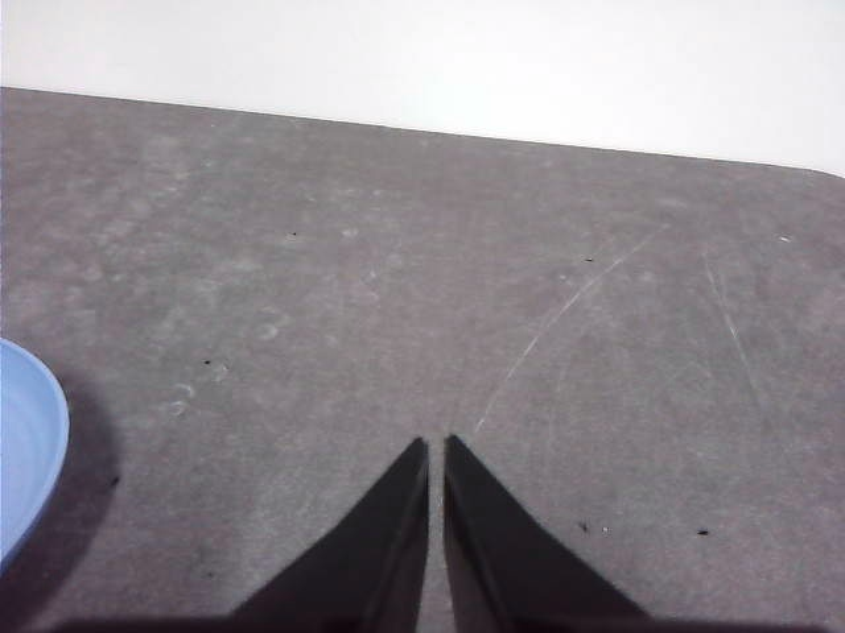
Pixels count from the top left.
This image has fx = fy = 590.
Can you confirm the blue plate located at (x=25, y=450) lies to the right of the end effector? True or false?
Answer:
False.
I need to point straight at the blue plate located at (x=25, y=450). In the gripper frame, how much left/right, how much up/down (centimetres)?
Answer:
To line the gripper up with the blue plate located at (x=25, y=450) in its own frame, it should move 17.1 cm left and 7.2 cm down.
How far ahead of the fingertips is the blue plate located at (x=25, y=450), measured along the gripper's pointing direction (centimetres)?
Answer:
The approach depth from the fingertips to the blue plate located at (x=25, y=450) is about 10.9 cm.
